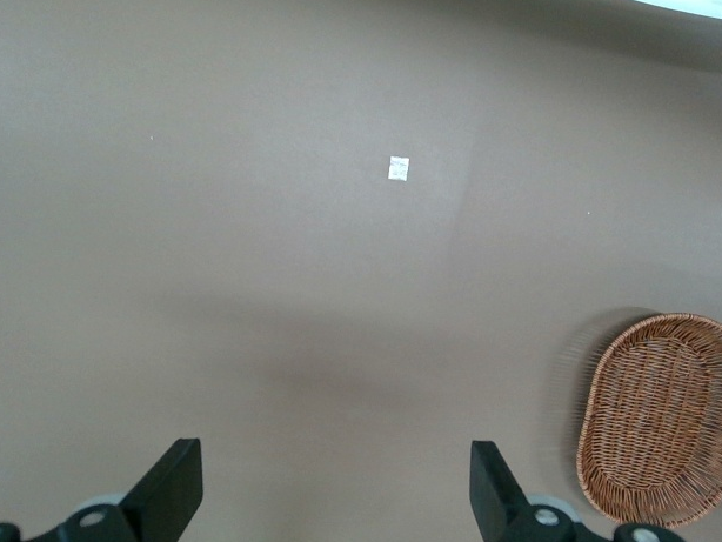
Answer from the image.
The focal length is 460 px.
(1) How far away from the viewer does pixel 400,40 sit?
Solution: I'd say 566 mm.
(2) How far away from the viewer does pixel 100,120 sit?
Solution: I'd say 574 mm.
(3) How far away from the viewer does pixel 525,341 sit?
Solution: I'd say 616 mm.
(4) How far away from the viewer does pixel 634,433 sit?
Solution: I'd say 627 mm.
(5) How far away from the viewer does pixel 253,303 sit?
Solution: I'd say 603 mm.
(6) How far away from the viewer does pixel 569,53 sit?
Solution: I'd say 573 mm.
